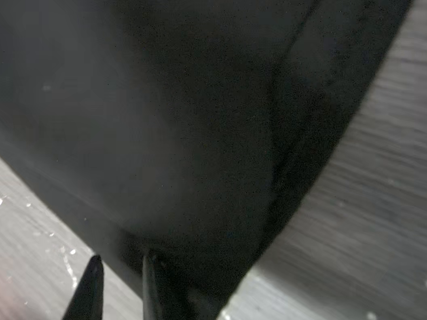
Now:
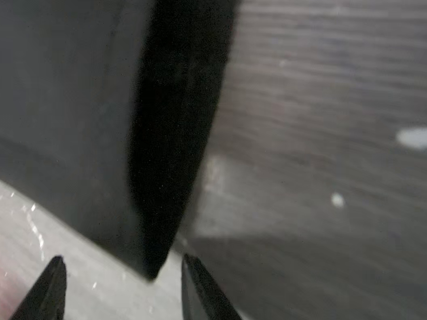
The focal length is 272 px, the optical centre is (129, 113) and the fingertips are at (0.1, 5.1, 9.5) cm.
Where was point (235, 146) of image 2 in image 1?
[289, 253]
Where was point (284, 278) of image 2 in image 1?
out of view
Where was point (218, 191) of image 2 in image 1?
[266, 284]
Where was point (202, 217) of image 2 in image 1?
[248, 301]
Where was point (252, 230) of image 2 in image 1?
out of view
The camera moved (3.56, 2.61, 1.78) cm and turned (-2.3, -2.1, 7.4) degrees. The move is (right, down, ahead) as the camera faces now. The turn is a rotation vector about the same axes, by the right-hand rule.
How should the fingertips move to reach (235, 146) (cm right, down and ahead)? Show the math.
In image 1: (289, 253)
Lens distortion: small
With the camera's turn undone = (289, 253) rotated by (2.3, 2.1, -7.4) degrees = (316, 220)
Shift in x = 316 - 235 = 81 px
Pixels from centre = 316 - 129 = 187 px
Depth = (focal length · move right - pixels from centre · move ahead) / shift = (272 · 3.56 - 187 · 1.78) / 81 = (968.32 - 332.86) / 81 = 635.46 / 81 = 7.8 cm
Right of the camera = (x - centre x) · depth / focal length = (235 - 129) · 7.8 / 272 = 3.0 cm
Down from the camera = (y - centre y) · depth / focal length = (146 - 113) · 7.8 / 272 = 0.9 cm
From the fingertips = (right, down, depth) - fingertips = (3.0, 0.9, 7.8) - (0.1, 5.1, 9.5) = (2.9, -4.2, -1.7) cm
Between the fingers? no
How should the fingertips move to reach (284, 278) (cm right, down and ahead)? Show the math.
In image 1: out of view, so can't triangulate
Depth ≈ 8.0 cm
Right of the camera ≈ 4.6 cm
Down from the camera ≈ 4.5 cm
From the fingertips = (right, down, depth) - fingertips = (4.6, 4.5, 8.0) - (0.1, 5.1, 9.5) = (4.5, -0.6, -1.5) cm
Between the fingers? maybe
